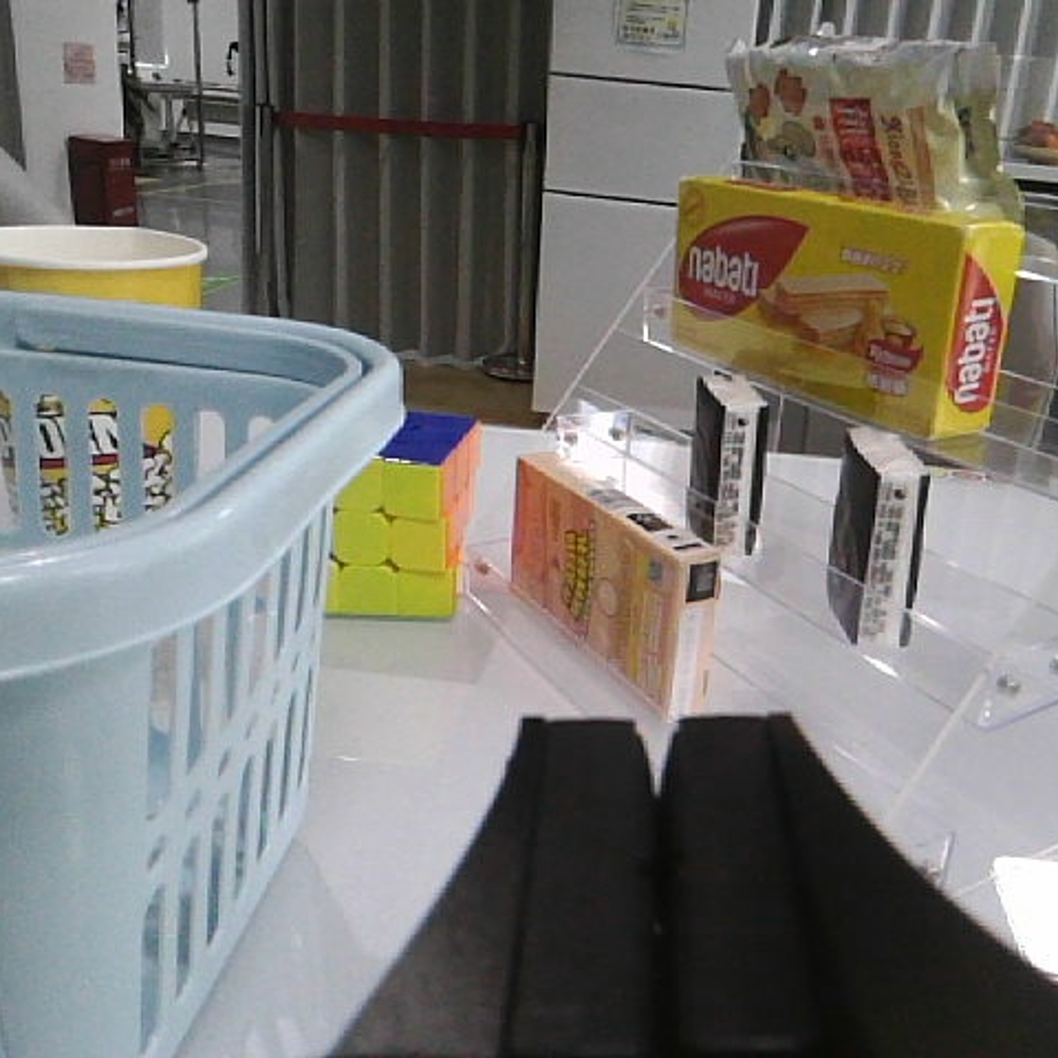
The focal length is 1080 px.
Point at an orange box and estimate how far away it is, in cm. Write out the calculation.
Location: (867, 307)
Opposite edges: (824, 402), (854, 199)
Size in the image = sqrt((854 - 824)**2 + (402 - 199)**2) = 205 px
Real size ~ 9.2 cm
Depth = focal length * real size / size in the image = 1080 * 9.2 / 205 = 48.5 cm
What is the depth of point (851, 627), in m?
0.432
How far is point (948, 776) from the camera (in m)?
0.488
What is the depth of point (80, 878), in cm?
24.0
